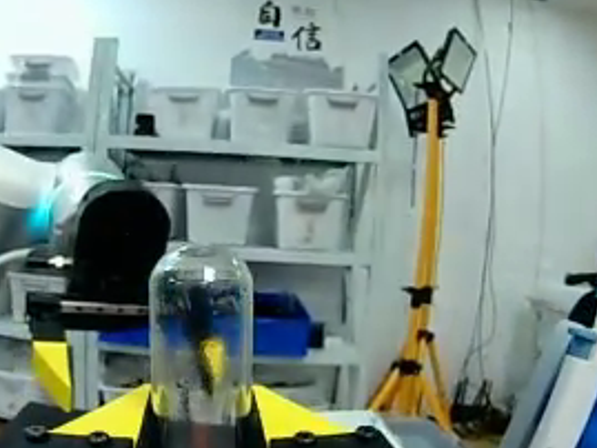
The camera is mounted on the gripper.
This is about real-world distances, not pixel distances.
Q: What distance separates the point at x=511, y=72 from the point at x=56, y=342? No need to be exact.
A: 10 ft
Q: What distance separates the point at x=371, y=358 from the point at x=83, y=400? No need to be exact.
A: 5 ft
Q: What distance separates the point at x=74, y=74 from the point at x=420, y=273? No need to be exact.
A: 6 ft
